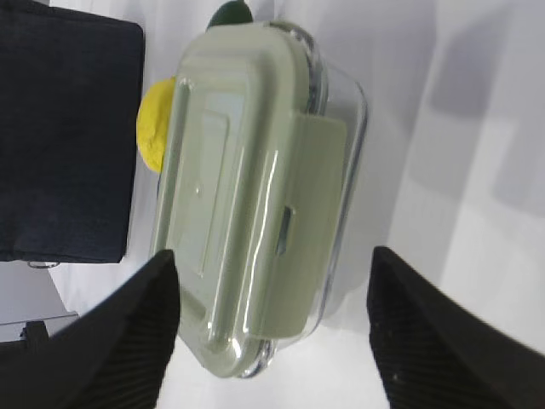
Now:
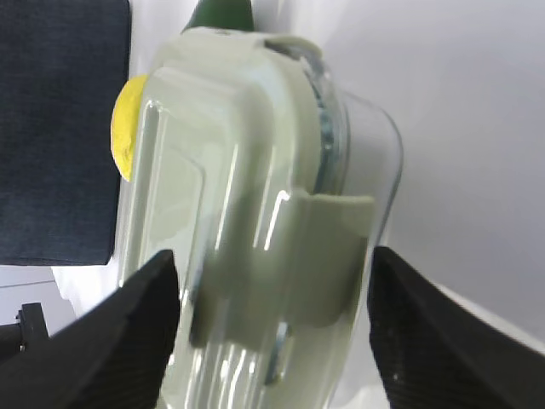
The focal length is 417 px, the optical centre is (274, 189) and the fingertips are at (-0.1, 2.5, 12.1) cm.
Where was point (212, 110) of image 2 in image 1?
[234, 74]
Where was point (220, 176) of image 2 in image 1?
[242, 118]
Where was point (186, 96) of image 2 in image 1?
[214, 69]
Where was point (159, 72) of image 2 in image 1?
[191, 57]
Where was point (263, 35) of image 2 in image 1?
[268, 20]
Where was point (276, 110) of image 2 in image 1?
[280, 64]
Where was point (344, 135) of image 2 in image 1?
[324, 86]
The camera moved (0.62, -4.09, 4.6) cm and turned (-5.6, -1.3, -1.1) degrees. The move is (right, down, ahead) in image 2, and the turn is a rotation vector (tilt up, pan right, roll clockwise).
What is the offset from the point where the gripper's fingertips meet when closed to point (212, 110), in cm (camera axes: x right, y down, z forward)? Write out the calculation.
Same point in image 1: (234, 74)
Lens distortion: small
Without the rotation = (234, 74) rotated by (5.6, 1.3, 1.1) degrees = (245, 28)
Shift in y = 28 - 110 = -82 px
Pixels from centre = 28 - 189 = -161 px
Depth = (focal length * move down - pixels from centre * move ahead) / shift = (417 * (-4.09) - (-161) * 4.6) / (-82) = (-1705.53 - (-740.6)) / (-82) = -964.93 / (-82) = 11.8 cm
Right of the camera = (x - centre x) * depth / focal length = (212 - 274) * 11.8 / 417 = -1.8 cm
Down from the camera = (y - centre y) * depth / focal length = (110 - 189) * 11.8 / 417 = -2.2 cm
Offset = (right, down, depth) - fingertips = (-1.8, -2.2, 11.8) - (-0.1, 2.5, 12.1) = (-1.7, -4.7, -0.3) cm
Between the fingers? no
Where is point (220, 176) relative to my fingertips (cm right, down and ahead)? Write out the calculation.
Same point in image 1: (242, 118)
Lens distortion: small
Without the rotation = (242, 118) rotated by (5.6, 1.3, 1.1) degrees = (253, 75)
Shift in y = 75 - 176 = -101 px
Pixels from centre = 75 - 189 = -114 px
Depth = (focal length * move down - pixels from centre * move ahead) / shift = (417 * (-4.09) - (-114) * 4.6) / (-101) = (-1705.53 - (-524.4)) / (-101) = -1181.13 / (-101) = 11.7 cm
Right of the camera = (x - centre x) * depth / focal length = (220 - 274) * 11.7 / 417 = -1.5 cm
Down from the camera = (y - centre y) * depth / focal length = (176 - 189) * 11.7 / 417 = -0.4 cm
Offset = (right, down, depth) - fingertips = (-1.5, -0.4, 11.7) - (-0.1, 2.5, 12.1) = (-1.4, -2.9, -0.4) cm
Between the fingers? no
